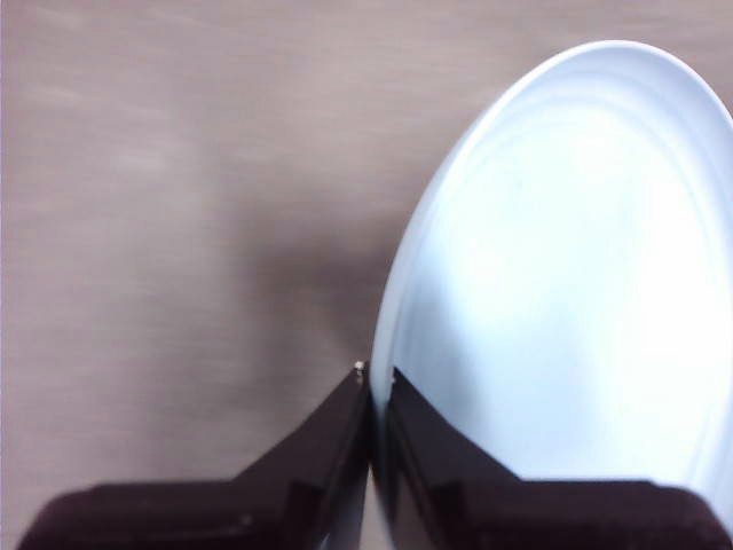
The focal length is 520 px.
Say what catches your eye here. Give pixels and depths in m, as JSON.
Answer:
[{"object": "plate", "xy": [574, 287], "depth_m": 0.183}]

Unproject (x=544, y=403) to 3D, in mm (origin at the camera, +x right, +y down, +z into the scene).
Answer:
(57, 43, 177)

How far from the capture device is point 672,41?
422 mm

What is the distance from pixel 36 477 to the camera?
26.7cm

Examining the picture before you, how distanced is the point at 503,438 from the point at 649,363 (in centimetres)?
7.7

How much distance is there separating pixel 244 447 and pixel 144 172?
0.629 feet

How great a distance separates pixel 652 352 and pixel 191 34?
37.7 cm

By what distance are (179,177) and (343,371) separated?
0.560 ft

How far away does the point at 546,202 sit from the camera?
174mm

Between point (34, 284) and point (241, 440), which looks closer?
point (241, 440)

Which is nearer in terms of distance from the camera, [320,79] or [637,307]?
[637,307]

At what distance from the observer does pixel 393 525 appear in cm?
10.7

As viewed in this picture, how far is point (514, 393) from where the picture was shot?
171 millimetres

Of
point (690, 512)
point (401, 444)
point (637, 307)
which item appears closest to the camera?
point (690, 512)

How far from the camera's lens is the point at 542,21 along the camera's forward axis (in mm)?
422

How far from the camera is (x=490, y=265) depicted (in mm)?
163

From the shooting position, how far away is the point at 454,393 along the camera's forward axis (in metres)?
0.157

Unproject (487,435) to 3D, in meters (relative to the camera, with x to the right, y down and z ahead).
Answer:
(0.035, 0.050, 0.164)
